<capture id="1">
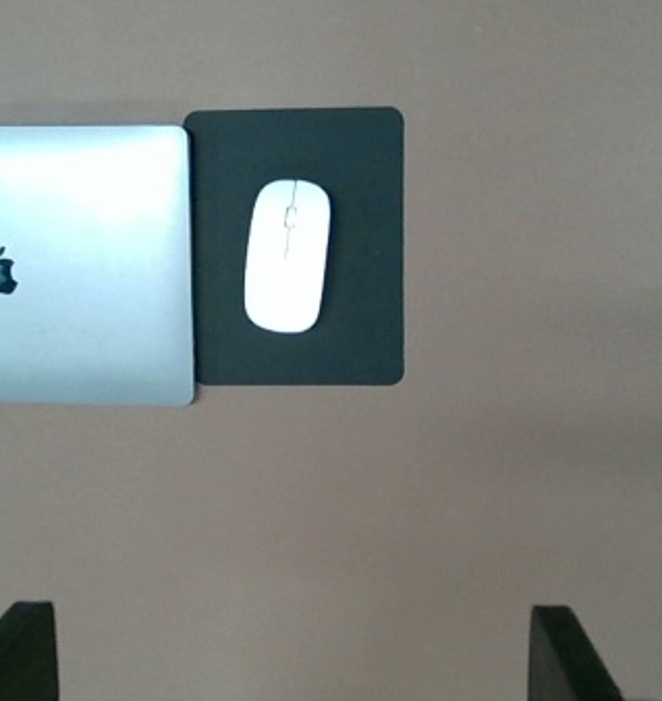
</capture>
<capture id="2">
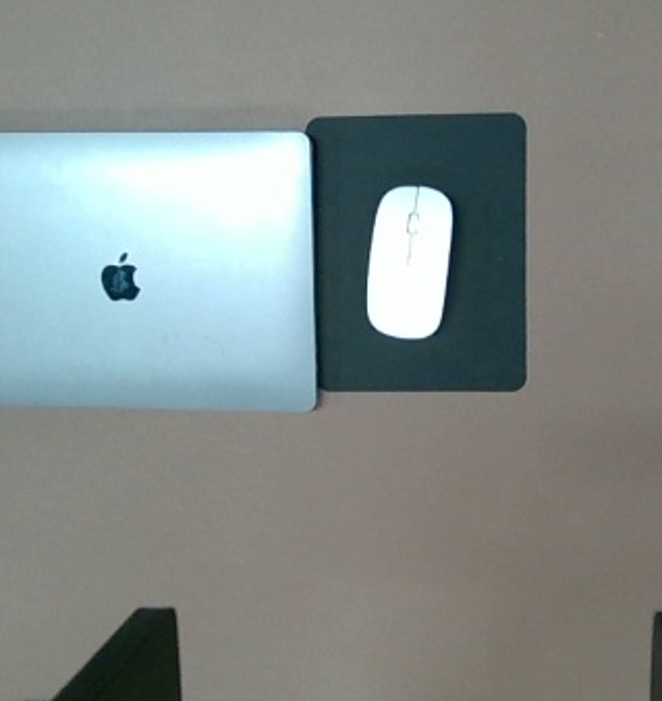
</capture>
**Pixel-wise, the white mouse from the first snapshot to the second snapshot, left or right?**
Right.

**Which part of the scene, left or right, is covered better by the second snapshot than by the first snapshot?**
Left.

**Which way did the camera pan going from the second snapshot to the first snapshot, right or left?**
Right.

